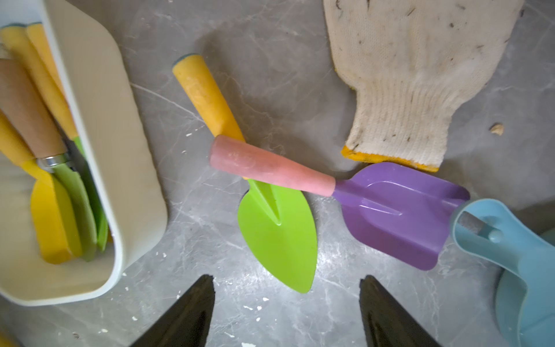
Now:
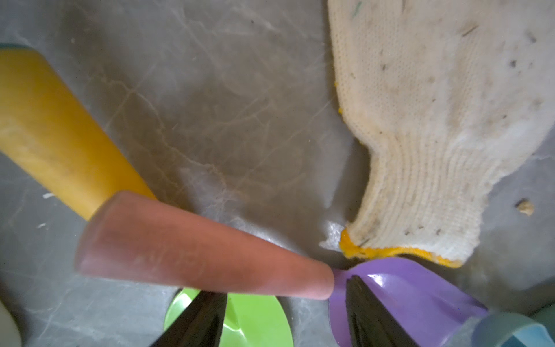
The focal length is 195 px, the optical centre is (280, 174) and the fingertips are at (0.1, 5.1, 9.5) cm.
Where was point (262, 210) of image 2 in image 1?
[294, 139]
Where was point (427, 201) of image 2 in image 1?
[396, 118]
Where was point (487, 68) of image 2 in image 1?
[426, 30]
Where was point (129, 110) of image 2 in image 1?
[227, 86]
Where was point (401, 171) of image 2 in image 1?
[375, 99]
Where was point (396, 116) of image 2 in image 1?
[372, 69]
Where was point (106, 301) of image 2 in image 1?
[208, 199]
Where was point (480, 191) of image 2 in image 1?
[443, 113]
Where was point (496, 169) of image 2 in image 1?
[455, 97]
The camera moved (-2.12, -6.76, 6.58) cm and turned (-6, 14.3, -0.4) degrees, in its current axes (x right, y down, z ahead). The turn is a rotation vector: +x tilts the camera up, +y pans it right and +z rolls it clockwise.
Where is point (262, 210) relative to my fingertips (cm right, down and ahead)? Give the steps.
Same point in image 1: (294, 139)
Lens distortion: small
Corrected for the turn = (294, 139) rotated by (6, -14.3, 0.4) degrees = (245, 117)
Shift in y = 117 - 210 = -93 px
Pixels from centre = 117 - 174 = -57 px
Depth = (focal length * move down - pixels from centre * move ahead) / shift = (195 * (-6.76) - (-57) * 6.58) / (-93) = (-1318.2 - (-375.06)) / (-93) = -943.14 / (-93) = 10.1 cm
Right of the camera = (x - centre x) * depth / focal length = (262 - 280) * 10.1 / 195 = -0.9 cm
Down from the camera = (y - centre y) * depth / focal length = (210 - 174) * 10.1 / 195 = 1.9 cm
From the fingertips = (right, down, depth) - fingertips = (-0.9, 1.9, 10.1) - (0.1, 5.1, 9.5) = (-1.0, -3.2, 0.6) cm
Between the fingers? no
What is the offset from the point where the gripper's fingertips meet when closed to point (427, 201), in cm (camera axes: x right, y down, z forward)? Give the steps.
Same point in image 1: (396, 118)
Lens distortion: small, but non-square pixels can throw off triangulation
Depth ≈ 9.7 cm
Right of the camera = (x - centre x) * depth / focal length = (427 - 280) * 9.7 / 195 = 7.3 cm
Down from the camera = (y - centre y) * depth / focal length = (201 - 174) * 9.7 / 195 = 1.3 cm
From the fingertips = (right, down, depth) - fingertips = (7.3, 1.3, 9.7) - (0.1, 5.1, 9.5) = (7.2, -3.8, 0.2) cm
Between the fingers? no
